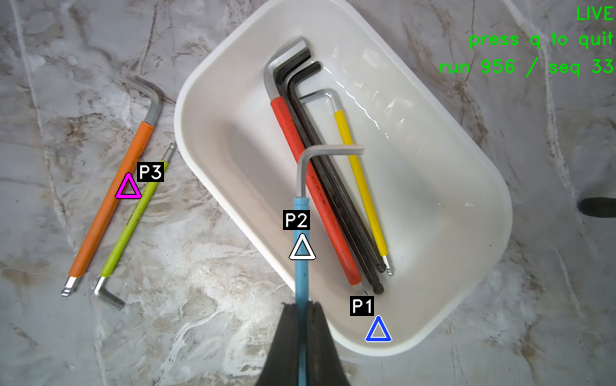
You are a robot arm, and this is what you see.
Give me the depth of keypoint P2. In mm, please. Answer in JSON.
{"result_mm": 87}

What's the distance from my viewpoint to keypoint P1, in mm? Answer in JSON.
{"result_mm": 174}

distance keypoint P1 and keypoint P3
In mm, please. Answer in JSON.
{"result_mm": 269}

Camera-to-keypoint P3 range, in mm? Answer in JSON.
{"result_mm": 223}

